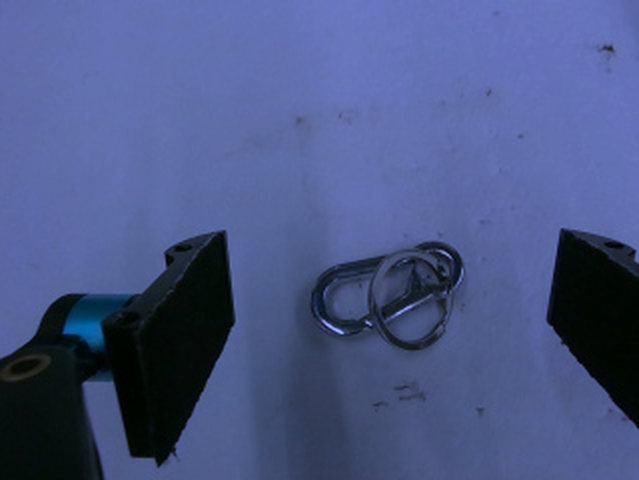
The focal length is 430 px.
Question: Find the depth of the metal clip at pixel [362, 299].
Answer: roughly 0.138 m

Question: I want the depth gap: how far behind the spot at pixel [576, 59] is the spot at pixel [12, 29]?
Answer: roughly 0.027 m

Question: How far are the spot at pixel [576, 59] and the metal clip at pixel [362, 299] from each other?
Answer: roughly 0.121 m

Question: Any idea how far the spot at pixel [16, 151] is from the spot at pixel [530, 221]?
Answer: roughly 0.186 m

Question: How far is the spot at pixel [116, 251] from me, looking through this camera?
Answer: roughly 0.150 m

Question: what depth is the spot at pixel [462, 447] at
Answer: roughly 0.123 m

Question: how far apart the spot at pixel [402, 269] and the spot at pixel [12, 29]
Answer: roughly 0.185 m

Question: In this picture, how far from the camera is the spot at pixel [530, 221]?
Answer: roughly 0.140 m

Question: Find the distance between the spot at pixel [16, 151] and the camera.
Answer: roughly 0.166 m

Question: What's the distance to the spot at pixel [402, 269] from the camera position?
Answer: roughly 0.135 m

